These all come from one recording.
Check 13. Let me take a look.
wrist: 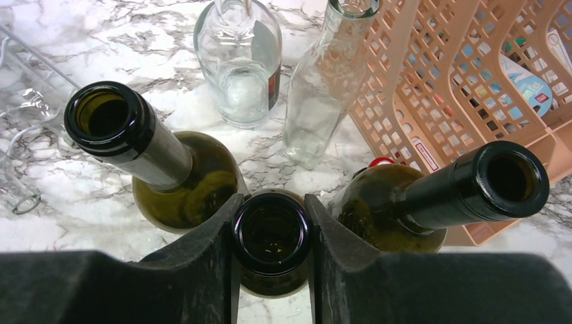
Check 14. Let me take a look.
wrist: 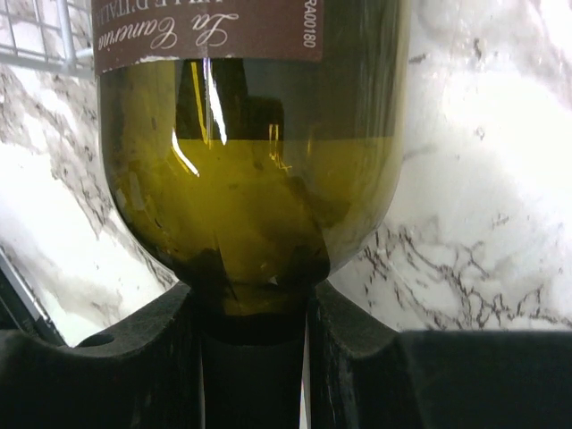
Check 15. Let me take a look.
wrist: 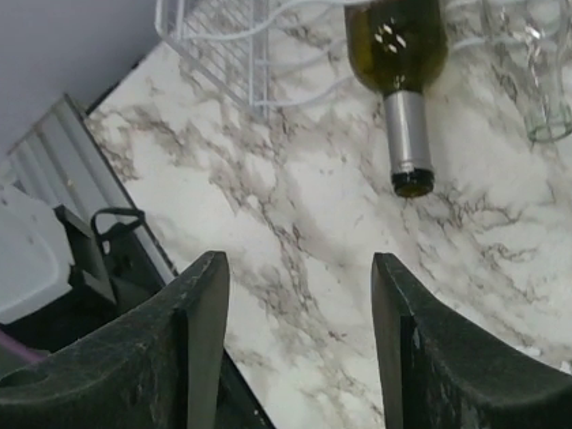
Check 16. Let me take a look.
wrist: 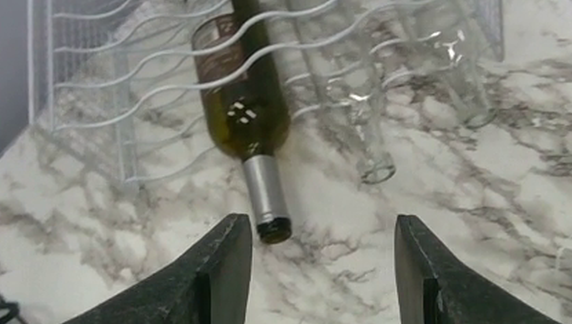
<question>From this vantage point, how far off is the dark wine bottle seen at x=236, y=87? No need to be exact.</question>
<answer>0.51 m</answer>
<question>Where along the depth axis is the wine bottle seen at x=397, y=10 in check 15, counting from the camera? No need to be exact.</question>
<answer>0.40 m</answer>
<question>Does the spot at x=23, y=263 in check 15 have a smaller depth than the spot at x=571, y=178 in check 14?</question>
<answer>no</answer>
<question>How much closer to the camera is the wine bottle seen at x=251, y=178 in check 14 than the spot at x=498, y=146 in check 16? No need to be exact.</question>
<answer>0.41 m</answer>
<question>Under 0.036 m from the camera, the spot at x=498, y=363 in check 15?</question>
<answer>no</answer>
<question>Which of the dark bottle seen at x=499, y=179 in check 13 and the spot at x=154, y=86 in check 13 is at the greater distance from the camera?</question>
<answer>the spot at x=154, y=86 in check 13</answer>
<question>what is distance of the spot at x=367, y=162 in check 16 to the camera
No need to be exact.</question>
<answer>0.53 m</answer>
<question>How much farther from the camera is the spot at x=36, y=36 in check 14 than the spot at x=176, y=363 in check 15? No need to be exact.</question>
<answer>0.11 m</answer>
